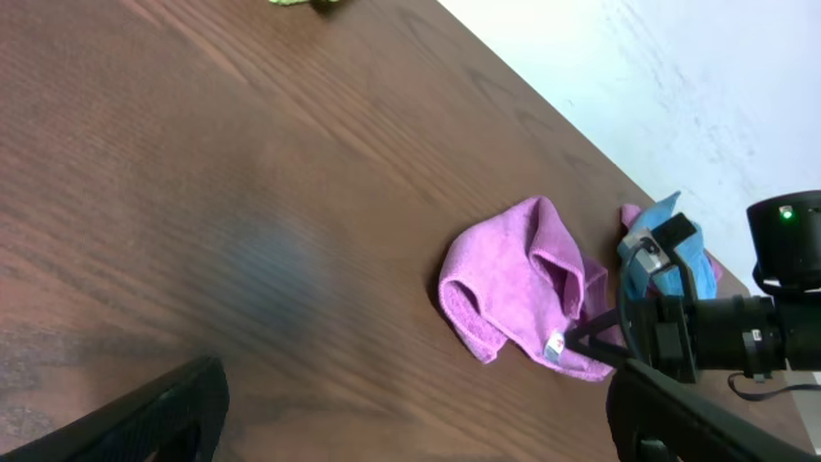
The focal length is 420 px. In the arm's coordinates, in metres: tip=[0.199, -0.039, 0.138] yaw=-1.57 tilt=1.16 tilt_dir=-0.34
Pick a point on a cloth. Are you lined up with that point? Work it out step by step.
Cloth: at (522, 288)
Spot straight below the gripper: (212, 440)
Gap right in the picture: about 0.225 m
Gap up in the picture: about 0.141 m
Picture right, in the arm's axes = (cos(yaw), sin(yaw)) = (cos(-1.57), sin(-1.57)) = (0.001, -1.000)
Picture up, in the arm's axes = (-sin(yaw), cos(yaw)) = (1.000, 0.001)
Move = gap right * picture right + gap up * picture up = 0.225 * (0.001, -1.000) + 0.141 * (1.000, 0.001) = (0.141, -0.225) m
Goal = tip + move = (0.199, -0.039) + (0.141, -0.225) = (0.340, -0.264) m
Distance to move = sqrt(0.141^2 + (-0.225)^2) = 0.266 m
Lined up (within 0.02 m)? 0.266 >= 0.02, so no
